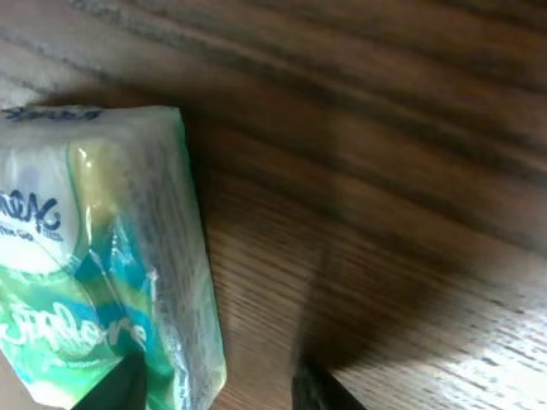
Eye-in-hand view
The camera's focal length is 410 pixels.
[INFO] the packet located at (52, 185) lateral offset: Left: 2.8 centimetres.
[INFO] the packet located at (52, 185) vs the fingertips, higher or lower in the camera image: Higher.
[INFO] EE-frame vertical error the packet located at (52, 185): Up: 4.8 centimetres.
